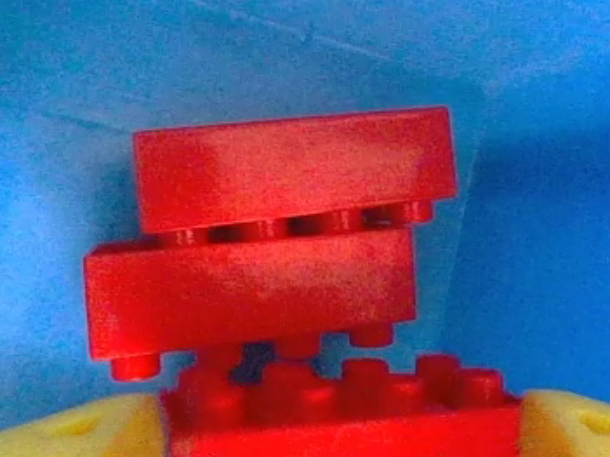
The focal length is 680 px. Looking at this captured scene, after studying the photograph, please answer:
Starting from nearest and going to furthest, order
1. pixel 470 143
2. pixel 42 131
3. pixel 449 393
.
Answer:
pixel 449 393 → pixel 42 131 → pixel 470 143

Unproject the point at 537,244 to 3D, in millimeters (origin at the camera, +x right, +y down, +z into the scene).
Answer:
(49, 3, 141)

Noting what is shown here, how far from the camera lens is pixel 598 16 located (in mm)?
116

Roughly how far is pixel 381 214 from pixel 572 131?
0.139 feet

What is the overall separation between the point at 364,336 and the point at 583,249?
0.046 m

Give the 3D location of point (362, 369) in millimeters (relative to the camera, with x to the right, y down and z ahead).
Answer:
(10, 25, 122)

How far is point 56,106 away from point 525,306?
110mm

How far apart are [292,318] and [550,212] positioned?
0.186 feet

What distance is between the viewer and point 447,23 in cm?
13.5

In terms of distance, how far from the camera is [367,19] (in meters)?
0.143

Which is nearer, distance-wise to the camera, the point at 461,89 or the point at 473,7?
the point at 473,7

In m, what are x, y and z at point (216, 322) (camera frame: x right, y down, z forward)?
(-0.016, 0.017, 0.130)

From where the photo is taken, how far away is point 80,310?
0.155 m

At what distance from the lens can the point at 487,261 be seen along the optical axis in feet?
0.519

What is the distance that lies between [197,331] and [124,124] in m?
0.053

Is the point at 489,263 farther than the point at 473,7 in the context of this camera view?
Yes

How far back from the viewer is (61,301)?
6.05 inches

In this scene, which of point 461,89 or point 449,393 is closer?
point 449,393

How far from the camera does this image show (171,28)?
154mm

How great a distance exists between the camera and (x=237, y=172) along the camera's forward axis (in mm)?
129

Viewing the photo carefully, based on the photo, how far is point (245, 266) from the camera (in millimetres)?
131

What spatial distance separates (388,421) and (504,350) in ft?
0.153

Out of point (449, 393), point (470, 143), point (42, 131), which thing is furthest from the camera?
point (470, 143)
